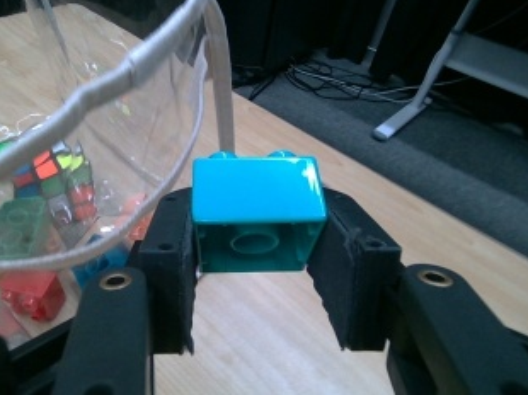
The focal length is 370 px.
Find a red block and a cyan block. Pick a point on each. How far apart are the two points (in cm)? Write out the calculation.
Red block: at (31, 288), depth ≈ 23.4 cm
Cyan block: at (259, 203), depth ≈ 7.8 cm
Difference across the image ≈ 14.2 cm
Depth difference = 23.4 - 7.8 = 15.6 cm
Total distance = sqrt(difference across the image^2 + depth difference^2) = sqrt(14.2^2 + 15.6^2) = 21.1 cm
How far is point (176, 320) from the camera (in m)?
0.071
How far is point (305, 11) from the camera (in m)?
1.700
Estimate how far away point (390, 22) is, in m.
1.790
